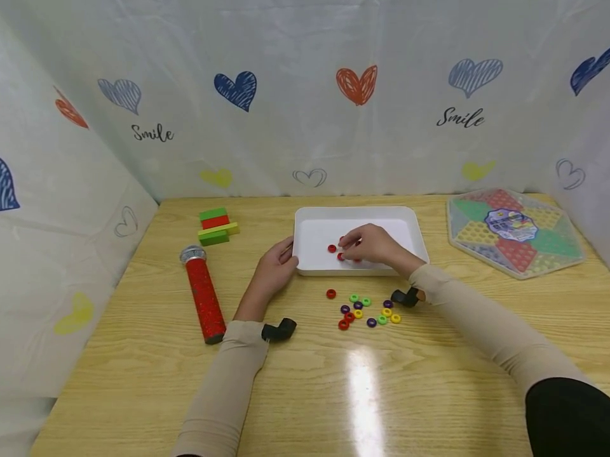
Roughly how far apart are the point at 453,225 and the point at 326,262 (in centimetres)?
30.9

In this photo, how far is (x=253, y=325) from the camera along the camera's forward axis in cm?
47.1

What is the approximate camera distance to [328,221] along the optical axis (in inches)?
26.14

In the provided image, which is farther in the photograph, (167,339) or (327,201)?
(327,201)

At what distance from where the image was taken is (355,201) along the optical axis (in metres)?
0.751

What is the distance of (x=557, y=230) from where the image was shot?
646mm

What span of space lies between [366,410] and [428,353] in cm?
14.4

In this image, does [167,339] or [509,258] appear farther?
[509,258]

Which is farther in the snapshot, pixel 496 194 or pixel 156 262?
pixel 496 194

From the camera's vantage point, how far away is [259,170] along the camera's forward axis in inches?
27.53

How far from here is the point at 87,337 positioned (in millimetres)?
523

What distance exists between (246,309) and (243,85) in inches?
16.77

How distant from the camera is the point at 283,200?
2.553 ft

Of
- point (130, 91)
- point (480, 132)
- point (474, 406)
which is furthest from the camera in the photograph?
point (480, 132)

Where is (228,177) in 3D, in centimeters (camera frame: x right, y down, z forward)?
(-18.7, -13.7, 72.3)

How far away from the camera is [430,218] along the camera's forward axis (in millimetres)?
704

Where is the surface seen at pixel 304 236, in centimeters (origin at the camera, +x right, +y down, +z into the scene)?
(-0.1, 2.0, 65.7)

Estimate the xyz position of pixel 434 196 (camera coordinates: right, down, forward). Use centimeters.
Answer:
(34.1, -9.3, 77.2)

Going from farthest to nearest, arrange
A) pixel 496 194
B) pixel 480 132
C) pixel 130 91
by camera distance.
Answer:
1. pixel 496 194
2. pixel 480 132
3. pixel 130 91

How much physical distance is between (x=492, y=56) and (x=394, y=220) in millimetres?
357

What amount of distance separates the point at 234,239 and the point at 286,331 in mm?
276

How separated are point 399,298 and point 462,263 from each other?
0.632ft

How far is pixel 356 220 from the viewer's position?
66.6 centimetres
